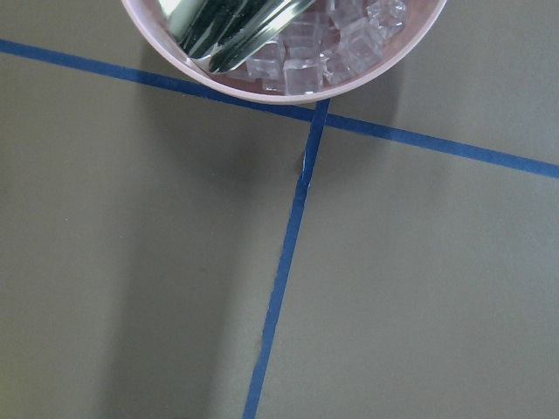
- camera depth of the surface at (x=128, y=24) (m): 0.321
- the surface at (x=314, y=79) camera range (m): 0.269
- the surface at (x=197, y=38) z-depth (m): 0.258
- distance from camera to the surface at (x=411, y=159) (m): 0.321
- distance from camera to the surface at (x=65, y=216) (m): 0.327
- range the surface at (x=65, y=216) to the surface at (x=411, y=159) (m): 0.282
